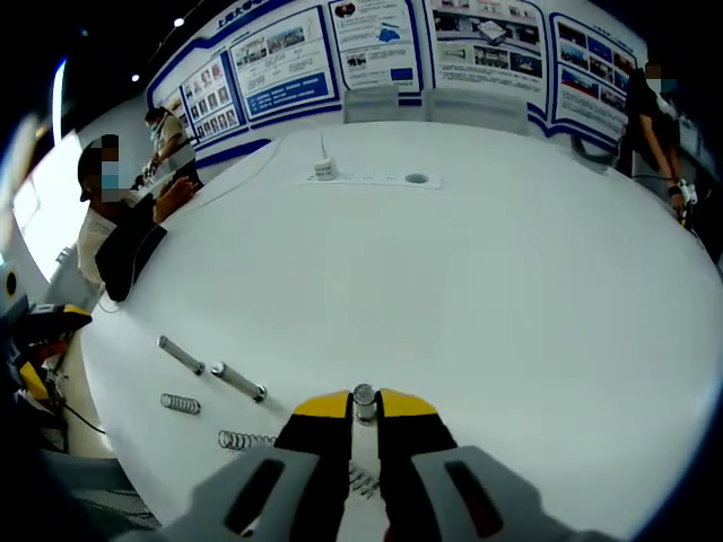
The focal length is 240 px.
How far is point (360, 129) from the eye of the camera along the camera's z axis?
73.2cm

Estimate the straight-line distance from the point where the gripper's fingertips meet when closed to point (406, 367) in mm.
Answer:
55

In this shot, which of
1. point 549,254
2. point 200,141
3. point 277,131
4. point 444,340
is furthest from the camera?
point 200,141

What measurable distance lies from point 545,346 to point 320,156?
0.608 metres

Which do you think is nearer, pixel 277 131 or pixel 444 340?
pixel 444 340

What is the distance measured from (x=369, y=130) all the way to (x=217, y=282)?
2.335 ft

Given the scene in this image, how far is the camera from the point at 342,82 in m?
1.553

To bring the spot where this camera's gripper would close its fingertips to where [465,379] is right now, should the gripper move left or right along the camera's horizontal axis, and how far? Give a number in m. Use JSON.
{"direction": "right", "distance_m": 0.071}

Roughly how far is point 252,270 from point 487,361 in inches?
10.85

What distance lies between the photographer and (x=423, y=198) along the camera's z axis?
13.24 inches

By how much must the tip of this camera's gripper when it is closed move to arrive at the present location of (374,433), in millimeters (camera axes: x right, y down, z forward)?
(2, 45, 16)

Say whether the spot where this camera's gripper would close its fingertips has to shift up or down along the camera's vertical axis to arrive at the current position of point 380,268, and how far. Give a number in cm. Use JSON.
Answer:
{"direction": "up", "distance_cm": 7.4}

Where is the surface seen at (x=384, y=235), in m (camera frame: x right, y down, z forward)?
(0.023, -0.054, 0.284)

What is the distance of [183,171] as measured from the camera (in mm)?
1553

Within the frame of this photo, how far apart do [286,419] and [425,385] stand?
10.9 cm

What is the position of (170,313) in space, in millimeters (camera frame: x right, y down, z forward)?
(-274, 47, 247)

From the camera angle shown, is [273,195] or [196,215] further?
[196,215]

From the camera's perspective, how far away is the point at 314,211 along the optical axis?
0.348 metres

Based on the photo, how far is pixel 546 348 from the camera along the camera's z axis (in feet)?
0.517

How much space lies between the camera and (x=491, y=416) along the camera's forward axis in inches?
5.27

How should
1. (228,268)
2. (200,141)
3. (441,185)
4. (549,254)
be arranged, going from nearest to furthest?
(549,254) < (228,268) < (441,185) < (200,141)

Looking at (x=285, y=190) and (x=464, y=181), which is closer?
(x=464, y=181)

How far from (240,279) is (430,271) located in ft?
0.740

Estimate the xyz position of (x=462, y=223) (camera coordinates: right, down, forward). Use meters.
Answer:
(0.125, -0.074, 0.284)

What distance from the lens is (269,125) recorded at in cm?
207.4

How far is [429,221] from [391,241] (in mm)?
63

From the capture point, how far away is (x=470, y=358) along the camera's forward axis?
0.168m
